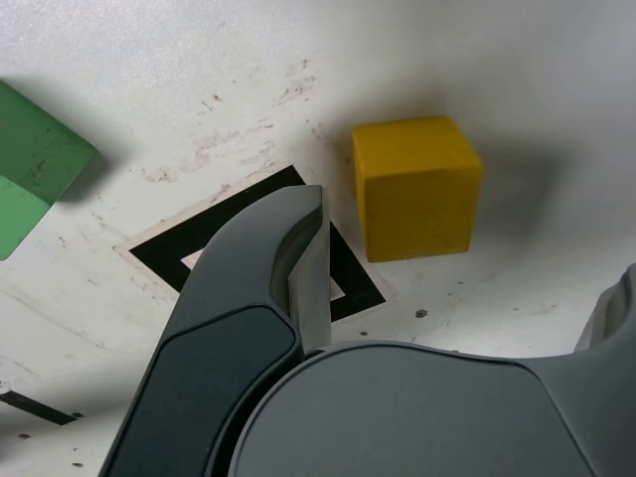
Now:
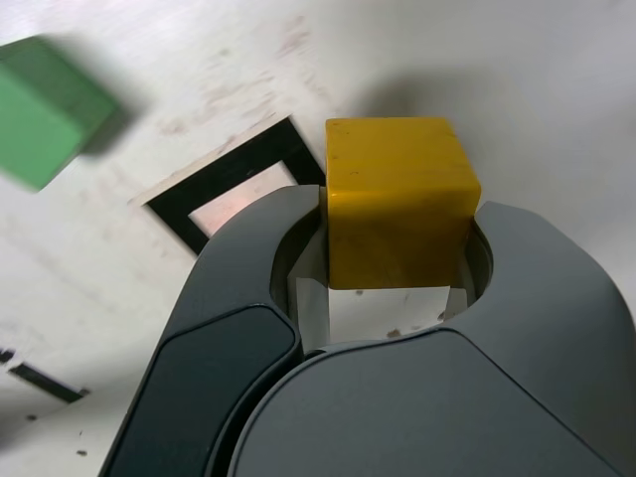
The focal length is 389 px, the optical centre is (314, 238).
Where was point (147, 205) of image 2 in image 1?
[133, 251]
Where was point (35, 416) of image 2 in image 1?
[28, 435]
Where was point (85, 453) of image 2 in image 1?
[81, 465]
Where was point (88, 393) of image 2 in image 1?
[81, 416]
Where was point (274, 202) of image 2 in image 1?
on the gripper
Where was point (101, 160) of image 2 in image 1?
[80, 207]
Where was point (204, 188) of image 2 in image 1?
[196, 235]
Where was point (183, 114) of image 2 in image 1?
[170, 162]
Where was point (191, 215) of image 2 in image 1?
[182, 260]
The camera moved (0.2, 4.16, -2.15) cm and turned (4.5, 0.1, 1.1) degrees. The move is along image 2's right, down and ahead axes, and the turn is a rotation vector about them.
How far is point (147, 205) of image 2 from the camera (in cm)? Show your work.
Match in image 1: (133, 251)
Lens distortion: small
With the camera's turn undone = (133, 251) rotated by (-4.5, -0.1, -1.1) degrees = (132, 285)
Shift in y = 285 - 205 = 80 px
Pixels from centre = 285 - 238 = 47 px
Depth = (focal length * move down - pixels from centre * move ahead) / shift = (389 * 4.16 - 47 * (-2.15)) / 80 = (1618.24 - (-101.05)) / 80 = 1719.29 / 80 = 21.5 cm
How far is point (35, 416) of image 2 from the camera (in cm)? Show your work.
Match in image 1: (28, 435)
Lens distortion: small
With the camera's turn undone = (28, 435) rotated by (-4.5, -0.1, -1.1) degrees = (18, 481)
Shift in y = 481 - 416 = 65 px
Pixels from centre = 481 - 238 = 243 px
Depth = (focal length * move down - pixels from centre * move ahead) / shift = (389 * 4.16 - 243 * (-2.15)) / 65 = (1618.24 - (-522.45)) / 65 = 2140.69 / 65 = 32.9 cm
